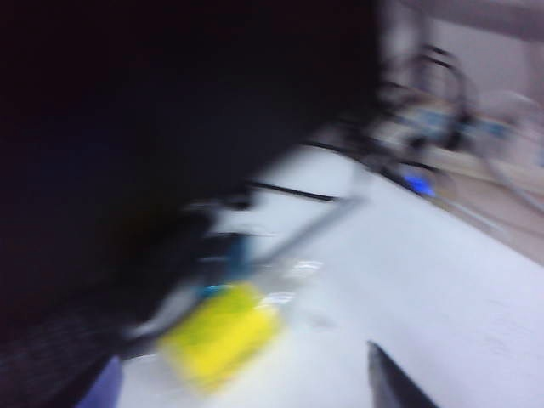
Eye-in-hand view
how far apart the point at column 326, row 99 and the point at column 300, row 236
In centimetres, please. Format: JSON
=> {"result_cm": 15.5}
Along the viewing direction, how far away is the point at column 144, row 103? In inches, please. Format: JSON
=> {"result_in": 11.7}
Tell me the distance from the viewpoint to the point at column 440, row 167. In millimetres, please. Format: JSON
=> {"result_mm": 551}
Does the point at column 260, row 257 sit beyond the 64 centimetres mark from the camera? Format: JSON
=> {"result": false}
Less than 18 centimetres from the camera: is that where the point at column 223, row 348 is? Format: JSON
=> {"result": false}
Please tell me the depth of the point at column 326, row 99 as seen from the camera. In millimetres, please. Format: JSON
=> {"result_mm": 415}
